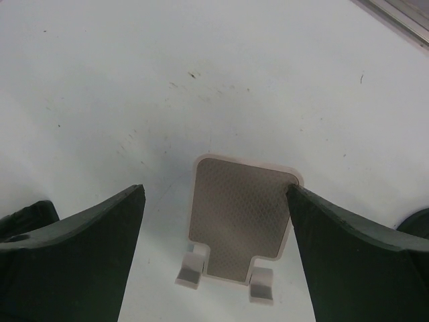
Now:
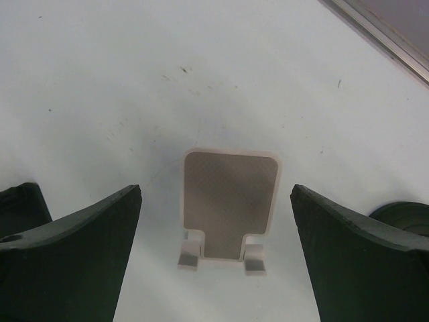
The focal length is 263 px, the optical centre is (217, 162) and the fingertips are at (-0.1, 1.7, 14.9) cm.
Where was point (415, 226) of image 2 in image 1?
out of view
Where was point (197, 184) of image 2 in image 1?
[207, 194]
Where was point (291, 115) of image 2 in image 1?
[309, 117]
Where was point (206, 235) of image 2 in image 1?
[211, 250]
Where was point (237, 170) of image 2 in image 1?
[251, 182]
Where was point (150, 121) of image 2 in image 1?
[160, 131]
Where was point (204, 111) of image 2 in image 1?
[215, 117]
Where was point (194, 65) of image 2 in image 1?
[203, 69]
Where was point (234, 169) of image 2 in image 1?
[248, 180]
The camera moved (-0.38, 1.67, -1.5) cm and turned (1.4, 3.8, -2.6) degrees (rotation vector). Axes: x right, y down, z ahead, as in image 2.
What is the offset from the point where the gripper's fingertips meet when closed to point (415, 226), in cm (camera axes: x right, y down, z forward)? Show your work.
In image 1: out of view, so can't triangulate
Depth by eye ≈ 25.9 cm
Right of the camera ≈ 19.8 cm
Down from the camera ≈ 6.3 cm
From the fingertips = (right, down, depth) - fingertips = (19.8, 6.3, 25.9) - (-0.1, 1.7, 14.9) = (19.9, 4.6, 11.0) cm
Between the fingers? no
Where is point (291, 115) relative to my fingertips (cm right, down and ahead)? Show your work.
In image 1: (309, 117)
Lens distortion: small
Without the rotation = (309, 117) rotated by (-1.4, -3.8, 2.6) degrees = (291, 128)
Shift in y = 128 - 115 = 13 px
Pixels from centre = 128 - 162 = -34 px
Depth = (focal length · move down - pixels from centre · move ahead) / shift = (263 · 1.67 - (-34) · (-1.5)) / 13 = (439.21 - 51) / 13 = 388.21 / 13 = 29.9 cm
Right of the camera = (x - centre x) · depth / focal length = (291 - 217) · 29.9 / 263 = 8.4 cm
Down from the camera = (y - centre y) · depth / focal length = (115 - 162) · 29.9 / 263 = -5.3 cm
From the fingertips = (right, down, depth) - fingertips = (8.4, -5.3, 29.9) - (-0.1, 1.7, 14.9) = (8.5, -7.0, 15.0) cm
Between the fingers? no
